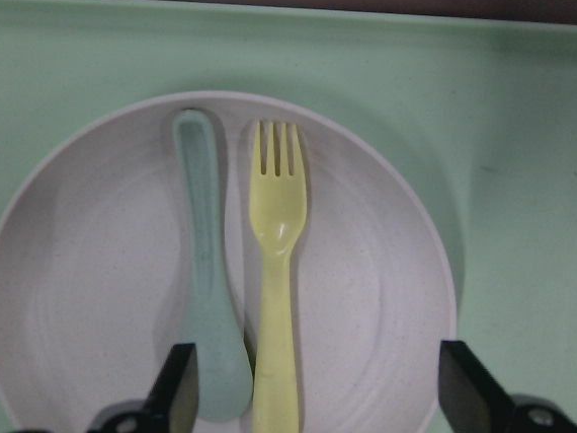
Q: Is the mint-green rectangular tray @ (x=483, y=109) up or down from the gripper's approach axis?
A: up
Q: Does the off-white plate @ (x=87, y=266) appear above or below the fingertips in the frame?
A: above
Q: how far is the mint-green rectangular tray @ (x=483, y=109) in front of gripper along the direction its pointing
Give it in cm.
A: 6.2
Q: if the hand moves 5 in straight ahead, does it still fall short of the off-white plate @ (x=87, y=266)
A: nope
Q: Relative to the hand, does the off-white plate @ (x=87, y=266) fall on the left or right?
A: left
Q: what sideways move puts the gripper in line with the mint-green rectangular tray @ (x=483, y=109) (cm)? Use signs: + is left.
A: -7.9
